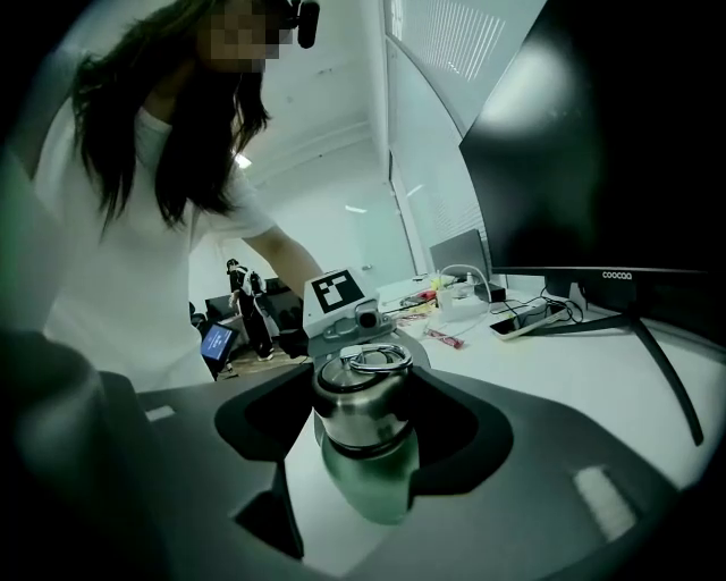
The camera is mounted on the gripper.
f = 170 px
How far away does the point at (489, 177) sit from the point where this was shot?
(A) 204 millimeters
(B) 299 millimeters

(B)

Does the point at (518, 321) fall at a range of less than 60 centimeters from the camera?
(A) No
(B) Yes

(B)

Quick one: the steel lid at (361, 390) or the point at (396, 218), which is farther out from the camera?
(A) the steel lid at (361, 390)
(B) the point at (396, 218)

(B)

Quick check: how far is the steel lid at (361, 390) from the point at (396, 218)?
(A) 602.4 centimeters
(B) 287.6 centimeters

(B)

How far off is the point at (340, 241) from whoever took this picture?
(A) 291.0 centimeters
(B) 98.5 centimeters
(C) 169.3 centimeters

(A)

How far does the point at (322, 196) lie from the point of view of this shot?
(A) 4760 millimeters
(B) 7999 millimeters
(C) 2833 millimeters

(C)

